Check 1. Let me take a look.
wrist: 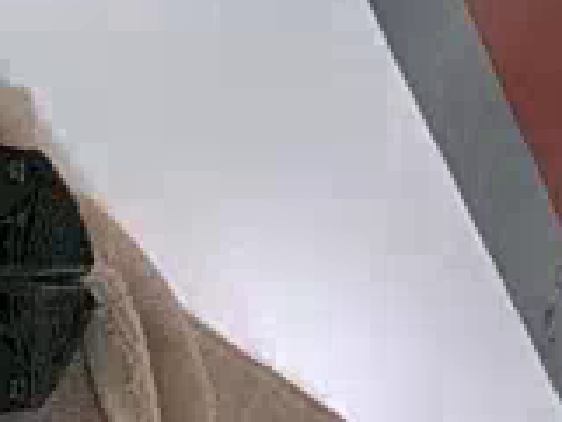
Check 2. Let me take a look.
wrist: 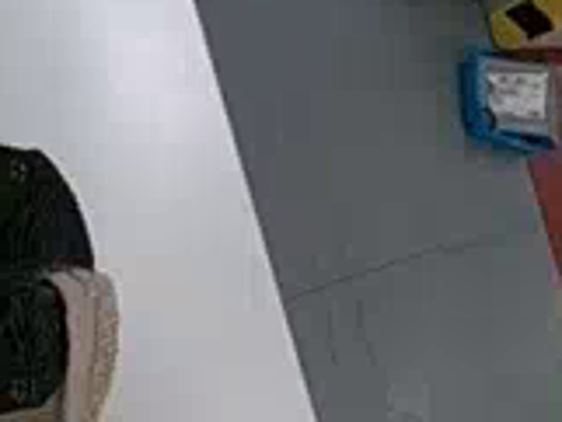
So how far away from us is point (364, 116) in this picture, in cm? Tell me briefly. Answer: About 174.0 cm from the camera.
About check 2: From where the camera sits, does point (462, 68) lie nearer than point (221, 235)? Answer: no
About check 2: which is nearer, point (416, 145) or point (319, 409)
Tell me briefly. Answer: point (319, 409)
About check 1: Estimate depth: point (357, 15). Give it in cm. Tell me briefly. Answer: That's 57.0 cm.
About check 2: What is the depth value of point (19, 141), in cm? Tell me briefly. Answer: Around 39.1 cm.
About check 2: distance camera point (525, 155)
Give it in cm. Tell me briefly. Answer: Around 207.4 cm.
